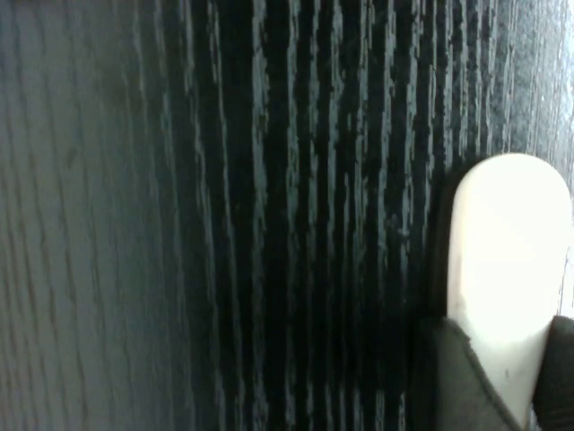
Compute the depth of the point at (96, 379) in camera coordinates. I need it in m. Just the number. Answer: 0.115
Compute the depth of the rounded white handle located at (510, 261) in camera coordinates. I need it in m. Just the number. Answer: 0.111
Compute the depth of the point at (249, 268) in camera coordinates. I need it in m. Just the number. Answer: 0.113
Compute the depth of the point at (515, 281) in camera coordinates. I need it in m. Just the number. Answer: 0.112
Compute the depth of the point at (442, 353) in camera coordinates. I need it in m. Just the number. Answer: 0.095
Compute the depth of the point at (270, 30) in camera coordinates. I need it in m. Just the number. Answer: 0.107
